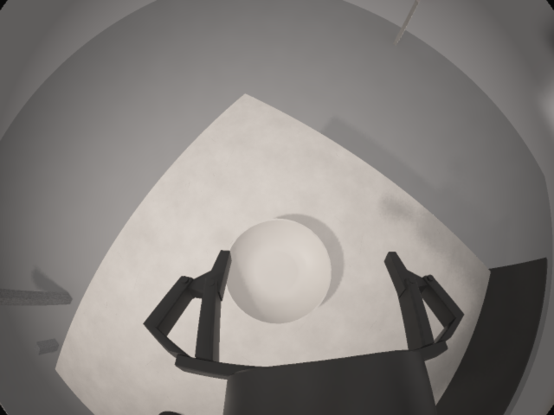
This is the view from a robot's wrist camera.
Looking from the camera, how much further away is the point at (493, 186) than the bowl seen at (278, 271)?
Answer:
103.7 centimeters
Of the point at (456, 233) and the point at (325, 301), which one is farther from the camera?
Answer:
The point at (456, 233)
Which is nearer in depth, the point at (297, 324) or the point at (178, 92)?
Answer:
The point at (297, 324)
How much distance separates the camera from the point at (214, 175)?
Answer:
41.7 centimeters
